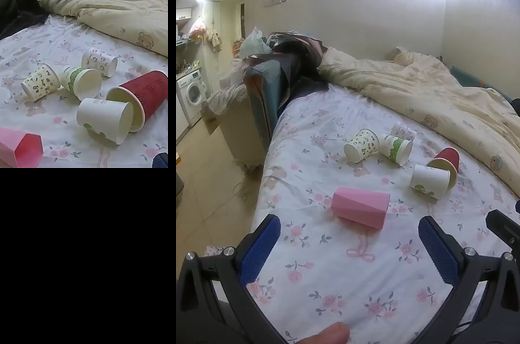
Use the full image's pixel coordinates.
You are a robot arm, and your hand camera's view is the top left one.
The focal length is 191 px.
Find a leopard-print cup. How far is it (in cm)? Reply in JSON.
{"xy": [41, 86], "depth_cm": 41.4}
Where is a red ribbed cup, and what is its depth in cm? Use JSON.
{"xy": [142, 95], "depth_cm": 30.4}
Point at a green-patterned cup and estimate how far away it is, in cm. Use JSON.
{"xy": [82, 81], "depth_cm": 38.5}
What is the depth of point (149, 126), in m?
0.335
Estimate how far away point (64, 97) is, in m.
0.433
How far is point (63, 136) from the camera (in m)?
0.351
